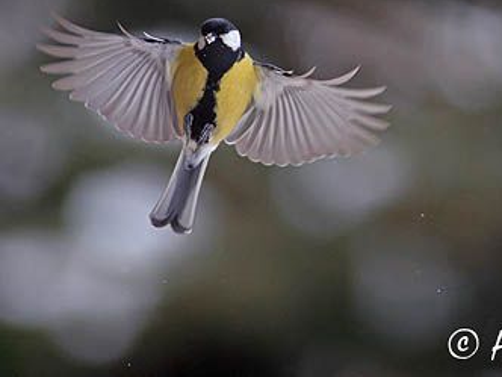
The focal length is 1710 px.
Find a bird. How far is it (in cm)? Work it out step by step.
Pixel: (210, 103)
Opposite edges: (41, 67), (377, 137)
Size in pixels = sqrt((377 - 41)^2 + (137 - 67)^2) = 343 px
Real size: about 21.0 cm
Distance = focal length * real size / size in pixels = 1710 * 21.0 / 343 = 104.7 cm
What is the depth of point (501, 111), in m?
1.103
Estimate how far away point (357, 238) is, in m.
1.085
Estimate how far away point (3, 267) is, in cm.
105.1
